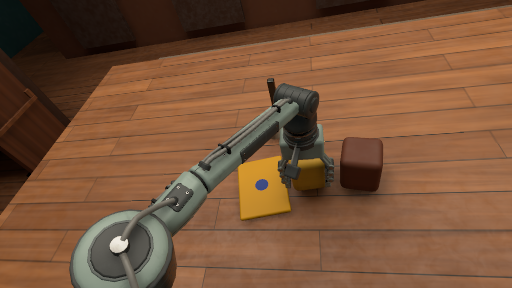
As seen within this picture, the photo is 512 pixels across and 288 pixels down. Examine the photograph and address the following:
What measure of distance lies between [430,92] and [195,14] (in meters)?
2.620

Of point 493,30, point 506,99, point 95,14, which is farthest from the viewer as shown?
point 95,14

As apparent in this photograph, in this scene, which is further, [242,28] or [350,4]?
[242,28]

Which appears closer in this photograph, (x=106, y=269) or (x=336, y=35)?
(x=106, y=269)

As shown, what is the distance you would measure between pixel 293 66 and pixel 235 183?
0.558 m

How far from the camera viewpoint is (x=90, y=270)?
23.4cm

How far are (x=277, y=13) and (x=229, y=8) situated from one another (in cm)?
48.8

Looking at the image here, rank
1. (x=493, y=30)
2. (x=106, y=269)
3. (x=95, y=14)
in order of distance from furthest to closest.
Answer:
1. (x=95, y=14)
2. (x=493, y=30)
3. (x=106, y=269)

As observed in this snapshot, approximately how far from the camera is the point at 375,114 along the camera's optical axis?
84.4 centimetres

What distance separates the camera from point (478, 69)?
877mm

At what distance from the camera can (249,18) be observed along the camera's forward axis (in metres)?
2.942

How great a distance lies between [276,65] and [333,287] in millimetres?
831

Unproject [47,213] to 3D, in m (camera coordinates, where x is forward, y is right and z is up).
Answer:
(0.863, -0.639, -0.213)

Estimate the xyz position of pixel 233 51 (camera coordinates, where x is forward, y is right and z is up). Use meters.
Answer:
(1.281, -0.102, 0.421)

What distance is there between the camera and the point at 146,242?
25.2 centimetres

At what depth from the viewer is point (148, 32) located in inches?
125.05

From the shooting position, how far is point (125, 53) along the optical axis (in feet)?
10.837

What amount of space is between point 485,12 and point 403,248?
1.030m

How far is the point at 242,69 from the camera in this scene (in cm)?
116.5

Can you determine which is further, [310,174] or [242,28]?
[242,28]

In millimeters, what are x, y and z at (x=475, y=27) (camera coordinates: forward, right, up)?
(1019, 794, 421)

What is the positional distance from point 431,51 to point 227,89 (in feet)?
2.427

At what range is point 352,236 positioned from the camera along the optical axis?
0.622 metres
